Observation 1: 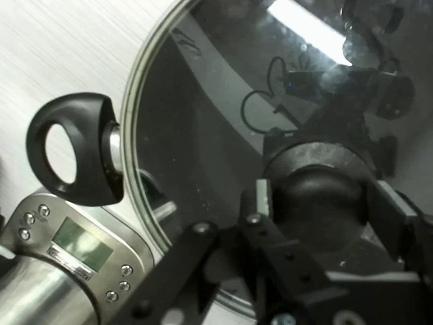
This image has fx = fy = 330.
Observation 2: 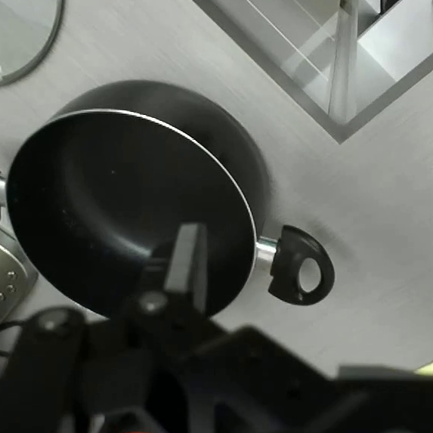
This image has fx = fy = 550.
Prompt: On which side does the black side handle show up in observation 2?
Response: Right

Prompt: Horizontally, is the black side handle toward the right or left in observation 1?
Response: Left

